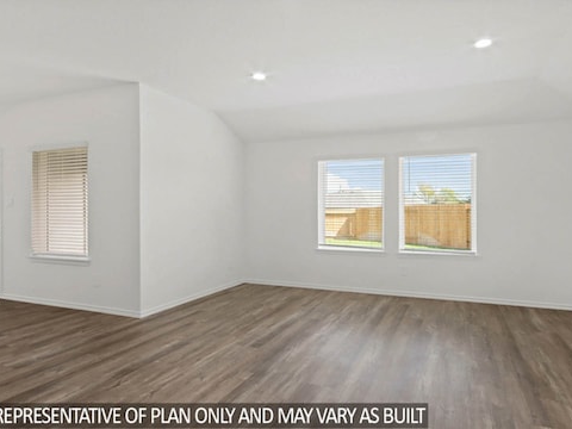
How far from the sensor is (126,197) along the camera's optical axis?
4.49 m

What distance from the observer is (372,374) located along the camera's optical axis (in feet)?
8.94

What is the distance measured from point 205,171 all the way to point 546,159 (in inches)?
193

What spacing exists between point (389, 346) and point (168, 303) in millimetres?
2965

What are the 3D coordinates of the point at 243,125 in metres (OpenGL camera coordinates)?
(-0.68, 1.49, -5.91)

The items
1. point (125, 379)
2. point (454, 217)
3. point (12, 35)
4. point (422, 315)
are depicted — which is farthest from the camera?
point (454, 217)

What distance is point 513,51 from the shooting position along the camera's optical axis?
310 centimetres

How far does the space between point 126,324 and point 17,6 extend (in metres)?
3.13

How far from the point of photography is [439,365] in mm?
2848

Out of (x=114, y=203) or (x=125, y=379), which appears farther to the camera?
(x=114, y=203)

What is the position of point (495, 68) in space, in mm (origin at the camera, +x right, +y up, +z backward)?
(2230, 1555, -3474)

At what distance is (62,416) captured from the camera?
235 centimetres

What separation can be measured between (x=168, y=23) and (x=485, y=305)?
5027mm

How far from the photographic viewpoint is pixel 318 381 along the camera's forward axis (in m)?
2.64

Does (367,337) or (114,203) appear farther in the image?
(114,203)

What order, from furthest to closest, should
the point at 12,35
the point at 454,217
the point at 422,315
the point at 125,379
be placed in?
the point at 454,217 > the point at 422,315 > the point at 12,35 > the point at 125,379

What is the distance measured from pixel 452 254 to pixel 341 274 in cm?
179

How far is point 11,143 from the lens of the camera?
18.0 ft

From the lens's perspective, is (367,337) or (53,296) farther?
(53,296)

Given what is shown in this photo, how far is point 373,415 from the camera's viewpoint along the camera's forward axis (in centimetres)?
221

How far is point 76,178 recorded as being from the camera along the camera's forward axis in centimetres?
494

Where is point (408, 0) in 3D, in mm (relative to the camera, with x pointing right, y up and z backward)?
(892, 1553, -2433)

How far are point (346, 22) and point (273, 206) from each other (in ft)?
12.6
